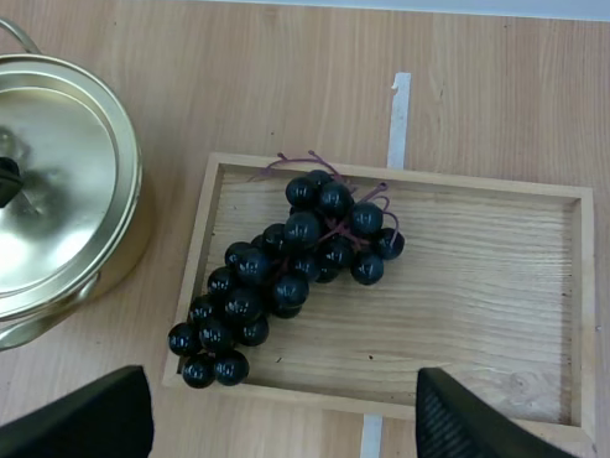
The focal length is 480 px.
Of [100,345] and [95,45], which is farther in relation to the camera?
[95,45]

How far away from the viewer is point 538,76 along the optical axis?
1.176ft

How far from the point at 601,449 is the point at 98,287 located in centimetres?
33.9

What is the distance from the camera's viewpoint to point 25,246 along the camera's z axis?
287 millimetres

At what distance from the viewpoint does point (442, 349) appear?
300mm

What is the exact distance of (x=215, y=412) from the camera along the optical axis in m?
0.314

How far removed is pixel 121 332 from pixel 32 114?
0.499 feet

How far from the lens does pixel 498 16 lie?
0.379 meters

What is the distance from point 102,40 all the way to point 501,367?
1.319 feet

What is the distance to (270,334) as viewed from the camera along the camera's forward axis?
1.039 feet

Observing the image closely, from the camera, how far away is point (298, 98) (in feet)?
1.243

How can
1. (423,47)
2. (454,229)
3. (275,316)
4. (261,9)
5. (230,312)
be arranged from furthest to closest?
(261,9) → (423,47) → (454,229) → (275,316) → (230,312)

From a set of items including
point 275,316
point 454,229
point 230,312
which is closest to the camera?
point 230,312

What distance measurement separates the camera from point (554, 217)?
315mm

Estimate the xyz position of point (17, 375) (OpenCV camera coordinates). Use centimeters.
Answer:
(-19.9, 10.2, 34.0)

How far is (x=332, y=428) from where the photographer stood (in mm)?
301

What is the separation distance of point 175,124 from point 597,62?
32.8cm

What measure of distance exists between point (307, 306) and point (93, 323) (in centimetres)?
15.3

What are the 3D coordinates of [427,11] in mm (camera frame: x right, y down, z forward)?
(99, -174, 388)

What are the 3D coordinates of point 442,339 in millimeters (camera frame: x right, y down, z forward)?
(89, 72, 302)

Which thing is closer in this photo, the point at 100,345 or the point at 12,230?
the point at 12,230

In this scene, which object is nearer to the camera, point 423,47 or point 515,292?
point 515,292

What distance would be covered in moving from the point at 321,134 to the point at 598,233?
0.689ft
